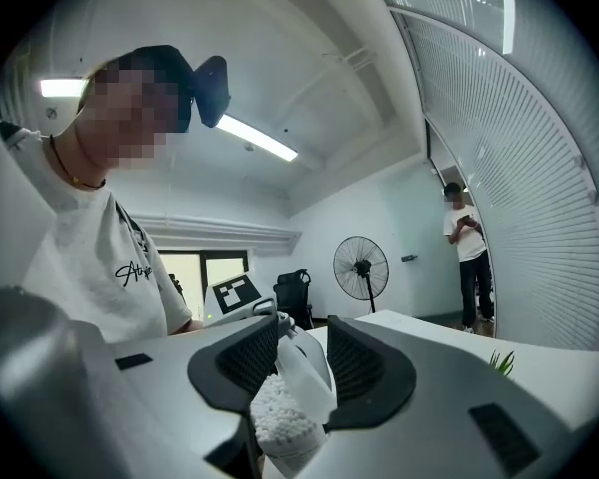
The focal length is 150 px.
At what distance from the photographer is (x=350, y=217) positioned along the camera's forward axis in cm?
257.4

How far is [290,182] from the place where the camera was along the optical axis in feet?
11.896

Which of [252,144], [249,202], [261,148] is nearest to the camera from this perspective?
[252,144]

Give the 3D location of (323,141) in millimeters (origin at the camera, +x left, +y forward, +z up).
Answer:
(-449, 2604, 1883)

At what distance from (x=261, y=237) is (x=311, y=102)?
260.4 centimetres

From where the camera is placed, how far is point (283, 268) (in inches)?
134.23

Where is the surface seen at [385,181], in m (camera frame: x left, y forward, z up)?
(-1.370, 2.148, 0.937)

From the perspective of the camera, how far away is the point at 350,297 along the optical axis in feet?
8.202

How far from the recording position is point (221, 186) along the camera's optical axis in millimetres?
2705

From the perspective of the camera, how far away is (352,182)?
2586mm

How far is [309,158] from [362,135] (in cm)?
112.6

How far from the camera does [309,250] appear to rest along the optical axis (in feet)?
10.568

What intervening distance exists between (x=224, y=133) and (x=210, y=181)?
3.113 feet

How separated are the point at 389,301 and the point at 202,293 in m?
3.088

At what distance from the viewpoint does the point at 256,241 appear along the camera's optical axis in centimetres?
309.2

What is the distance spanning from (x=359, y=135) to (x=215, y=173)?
9.483 feet

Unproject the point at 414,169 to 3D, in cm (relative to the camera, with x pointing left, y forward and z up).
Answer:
(-170.6, 181.8, 105.7)

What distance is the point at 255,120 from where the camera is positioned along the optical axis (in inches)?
74.97

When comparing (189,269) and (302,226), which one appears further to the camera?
(302,226)

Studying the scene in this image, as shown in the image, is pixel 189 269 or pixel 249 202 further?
pixel 249 202

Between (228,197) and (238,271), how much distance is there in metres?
1.480

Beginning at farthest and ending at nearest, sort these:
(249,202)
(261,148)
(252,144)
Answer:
(249,202), (261,148), (252,144)

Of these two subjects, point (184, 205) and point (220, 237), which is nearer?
point (184, 205)
